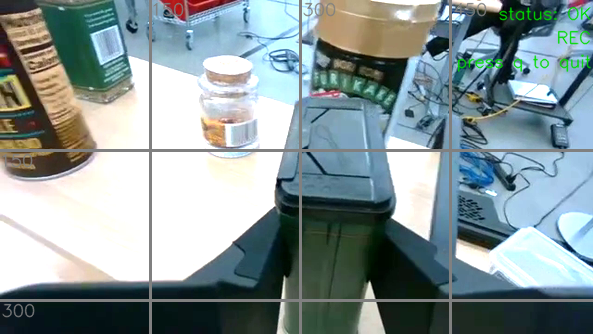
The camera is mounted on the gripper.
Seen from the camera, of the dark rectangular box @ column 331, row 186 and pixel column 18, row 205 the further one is pixel column 18, row 205.
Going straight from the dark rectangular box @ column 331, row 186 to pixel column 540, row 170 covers 232.7 cm.
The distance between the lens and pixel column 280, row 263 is 8.3 cm.
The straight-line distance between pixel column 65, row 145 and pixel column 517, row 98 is 282.3 cm.
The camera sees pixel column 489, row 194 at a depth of 162.2 cm.
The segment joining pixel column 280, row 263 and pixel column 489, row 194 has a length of 186.7 cm.
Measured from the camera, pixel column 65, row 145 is 17.6 cm away.
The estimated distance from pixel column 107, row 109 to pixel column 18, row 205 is 10.8 cm.
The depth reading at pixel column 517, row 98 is 226.9 cm.
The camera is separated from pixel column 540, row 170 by 184.8 cm.
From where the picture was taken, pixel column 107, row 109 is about 24.6 cm away.
